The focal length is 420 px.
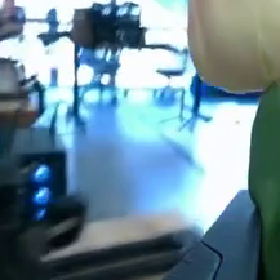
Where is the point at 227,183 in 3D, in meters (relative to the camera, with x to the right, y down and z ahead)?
(0.644, 0.320, 3.003)

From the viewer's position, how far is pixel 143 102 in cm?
522.3

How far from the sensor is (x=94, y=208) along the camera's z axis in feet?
8.76

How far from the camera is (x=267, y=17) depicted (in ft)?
0.28

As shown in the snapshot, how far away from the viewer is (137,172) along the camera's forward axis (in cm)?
320.4

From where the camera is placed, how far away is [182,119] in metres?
4.61

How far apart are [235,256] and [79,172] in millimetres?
3168

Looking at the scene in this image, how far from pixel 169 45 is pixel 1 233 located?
15.371 feet

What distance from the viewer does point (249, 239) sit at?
0.07 m

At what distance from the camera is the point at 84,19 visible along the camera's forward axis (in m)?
3.97

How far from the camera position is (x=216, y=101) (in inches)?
210.78

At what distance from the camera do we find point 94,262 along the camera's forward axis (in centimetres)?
65.0

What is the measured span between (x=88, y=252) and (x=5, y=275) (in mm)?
292

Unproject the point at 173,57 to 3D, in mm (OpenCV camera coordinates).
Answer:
(425, -1006, 5130)

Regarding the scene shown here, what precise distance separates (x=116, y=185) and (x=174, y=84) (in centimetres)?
250.3

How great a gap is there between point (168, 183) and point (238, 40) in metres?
2.94

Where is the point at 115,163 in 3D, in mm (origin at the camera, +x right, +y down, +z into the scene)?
(-169, 179, 3368)

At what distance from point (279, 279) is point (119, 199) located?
8.951 feet
